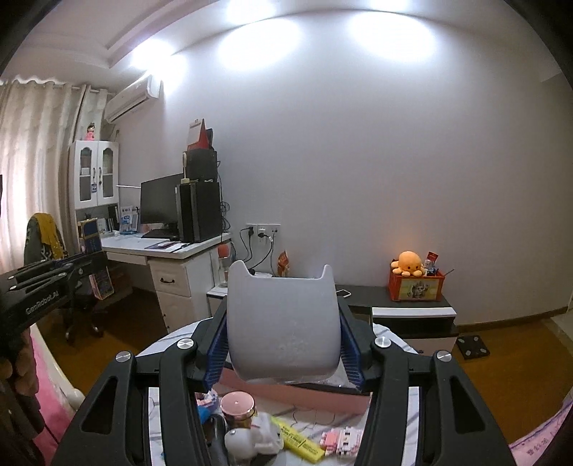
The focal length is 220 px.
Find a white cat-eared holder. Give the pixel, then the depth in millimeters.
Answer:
(282, 322), 86 millimeters

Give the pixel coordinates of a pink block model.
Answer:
(340, 441)

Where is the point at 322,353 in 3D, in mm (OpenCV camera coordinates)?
(17, 46, 85)

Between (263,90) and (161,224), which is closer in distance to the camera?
(263,90)

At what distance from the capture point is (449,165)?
1042 mm

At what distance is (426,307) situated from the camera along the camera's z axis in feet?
3.293

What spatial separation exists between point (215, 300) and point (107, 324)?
1274mm

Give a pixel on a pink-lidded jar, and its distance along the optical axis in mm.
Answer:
(237,405), 220 mm

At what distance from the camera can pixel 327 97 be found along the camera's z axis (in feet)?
3.828

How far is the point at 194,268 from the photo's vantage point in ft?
3.824

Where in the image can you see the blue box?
[91,236]

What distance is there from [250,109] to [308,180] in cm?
66.2

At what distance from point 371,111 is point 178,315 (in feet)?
5.660

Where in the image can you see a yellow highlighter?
(299,440)

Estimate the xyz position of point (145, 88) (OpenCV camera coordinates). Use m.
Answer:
(-1.241, -1.434, 1.337)

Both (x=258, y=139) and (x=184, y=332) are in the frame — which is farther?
(x=258, y=139)

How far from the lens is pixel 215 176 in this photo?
1.390 metres

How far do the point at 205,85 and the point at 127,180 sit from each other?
1.252 m

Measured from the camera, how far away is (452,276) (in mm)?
1184

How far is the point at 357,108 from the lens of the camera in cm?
113.3

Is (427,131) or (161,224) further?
(161,224)

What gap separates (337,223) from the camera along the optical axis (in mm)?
1347

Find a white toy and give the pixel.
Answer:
[250, 441]
